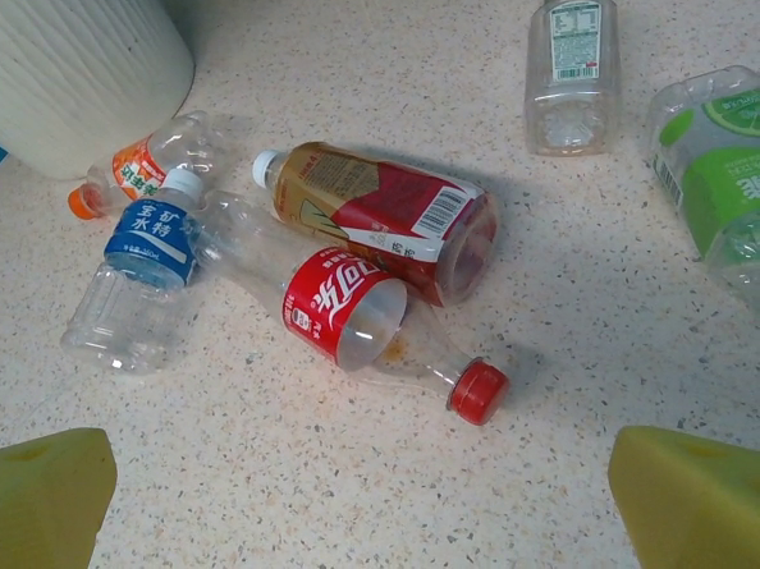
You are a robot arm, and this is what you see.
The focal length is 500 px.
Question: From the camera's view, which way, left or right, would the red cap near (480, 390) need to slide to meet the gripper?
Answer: left

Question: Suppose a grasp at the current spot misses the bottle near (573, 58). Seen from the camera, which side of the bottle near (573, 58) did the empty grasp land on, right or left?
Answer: left

